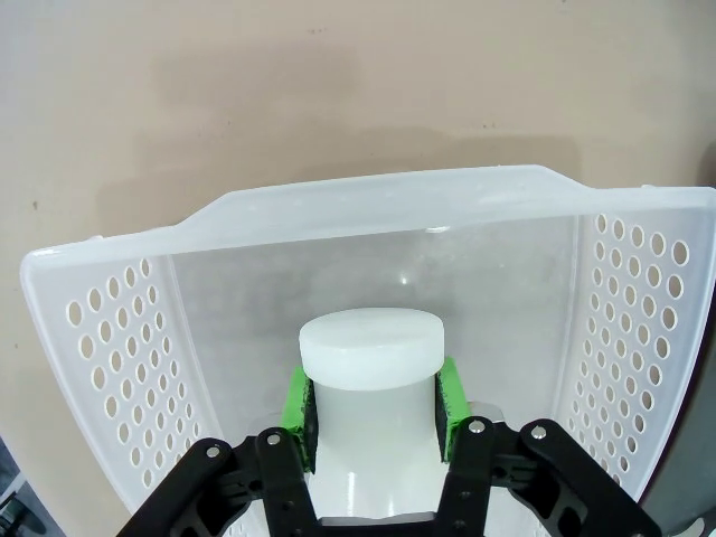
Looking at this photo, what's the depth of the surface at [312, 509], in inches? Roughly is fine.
3 inches.
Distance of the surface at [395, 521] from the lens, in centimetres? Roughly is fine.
8 centimetres.
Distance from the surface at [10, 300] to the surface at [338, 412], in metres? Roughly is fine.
0.19 metres.
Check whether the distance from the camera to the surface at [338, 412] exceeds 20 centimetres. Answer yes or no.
No.
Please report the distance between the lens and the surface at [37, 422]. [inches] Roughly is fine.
8 inches.
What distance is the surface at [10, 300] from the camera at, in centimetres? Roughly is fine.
17 centimetres.
